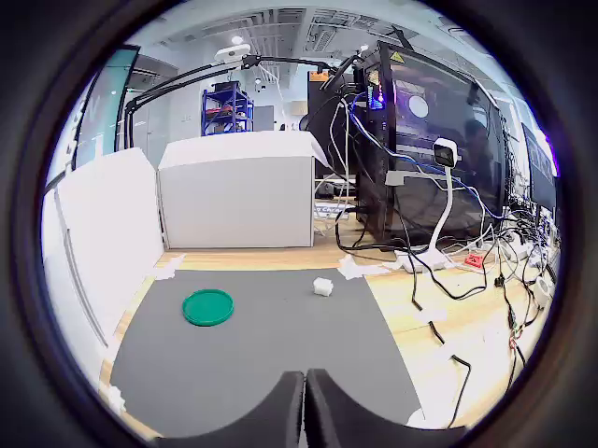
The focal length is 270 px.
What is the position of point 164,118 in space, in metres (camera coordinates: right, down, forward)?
(-2.512, -2.089, 3.663)

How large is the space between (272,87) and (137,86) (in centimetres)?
340.4

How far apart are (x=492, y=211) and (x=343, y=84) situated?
21.65 inches

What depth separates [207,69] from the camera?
45.2 cm

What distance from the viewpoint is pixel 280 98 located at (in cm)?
496.5

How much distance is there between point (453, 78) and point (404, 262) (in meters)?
0.49

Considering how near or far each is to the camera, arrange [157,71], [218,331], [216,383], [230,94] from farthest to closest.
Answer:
[230,94] > [157,71] > [218,331] > [216,383]

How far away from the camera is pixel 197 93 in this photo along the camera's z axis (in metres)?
3.60

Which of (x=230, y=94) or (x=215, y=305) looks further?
(x=230, y=94)

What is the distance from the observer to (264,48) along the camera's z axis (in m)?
3.78

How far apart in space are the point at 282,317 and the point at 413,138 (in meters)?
0.41

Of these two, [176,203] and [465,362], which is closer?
[465,362]

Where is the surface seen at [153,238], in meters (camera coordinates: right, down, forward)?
(-0.320, 0.015, 0.483)

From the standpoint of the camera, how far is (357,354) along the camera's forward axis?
281 millimetres

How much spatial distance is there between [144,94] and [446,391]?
0.81 m

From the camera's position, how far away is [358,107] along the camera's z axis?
576 millimetres

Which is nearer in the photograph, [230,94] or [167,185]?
[167,185]

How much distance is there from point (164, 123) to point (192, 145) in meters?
4.33

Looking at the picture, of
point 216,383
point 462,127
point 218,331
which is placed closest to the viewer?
point 216,383

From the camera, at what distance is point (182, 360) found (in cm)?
25.2

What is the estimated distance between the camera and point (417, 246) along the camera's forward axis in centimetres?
55.4

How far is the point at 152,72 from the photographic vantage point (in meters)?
2.31

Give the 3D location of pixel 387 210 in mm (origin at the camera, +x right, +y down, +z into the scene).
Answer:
(174, -43, 518)
